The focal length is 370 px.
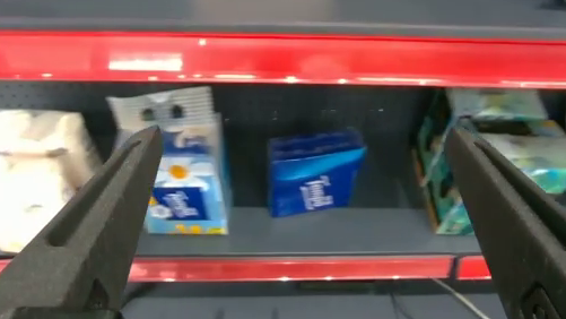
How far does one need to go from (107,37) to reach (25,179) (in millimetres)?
344

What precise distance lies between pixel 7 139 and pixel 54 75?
372 mm

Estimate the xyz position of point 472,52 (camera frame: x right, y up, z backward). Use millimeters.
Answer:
(160, 90, -315)

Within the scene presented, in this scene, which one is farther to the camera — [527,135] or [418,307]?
[418,307]

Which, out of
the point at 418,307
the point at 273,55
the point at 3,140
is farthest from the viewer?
the point at 418,307

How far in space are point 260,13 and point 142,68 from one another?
111 mm

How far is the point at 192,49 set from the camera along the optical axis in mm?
303

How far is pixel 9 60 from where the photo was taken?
0.996ft

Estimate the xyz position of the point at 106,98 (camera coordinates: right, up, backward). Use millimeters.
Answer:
(-349, 119, -724)

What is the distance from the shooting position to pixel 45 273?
0.07 metres

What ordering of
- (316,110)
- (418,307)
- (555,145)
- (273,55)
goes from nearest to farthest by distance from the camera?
(273,55) → (555,145) → (316,110) → (418,307)

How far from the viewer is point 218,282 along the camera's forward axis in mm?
984

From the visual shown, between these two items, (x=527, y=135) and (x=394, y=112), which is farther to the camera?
(x=394, y=112)

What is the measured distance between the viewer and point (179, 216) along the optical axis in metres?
0.60

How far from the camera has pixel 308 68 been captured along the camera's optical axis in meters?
0.31

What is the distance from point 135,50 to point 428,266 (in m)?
0.57

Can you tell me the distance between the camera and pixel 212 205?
573 millimetres

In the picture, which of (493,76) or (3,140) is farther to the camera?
(3,140)

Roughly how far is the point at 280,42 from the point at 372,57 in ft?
0.25

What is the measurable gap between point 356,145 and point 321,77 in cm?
28.2

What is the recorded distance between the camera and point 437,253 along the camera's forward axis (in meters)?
0.64

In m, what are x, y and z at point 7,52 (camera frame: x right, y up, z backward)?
(-0.231, 0.090, -0.302)

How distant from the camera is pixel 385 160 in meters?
0.76
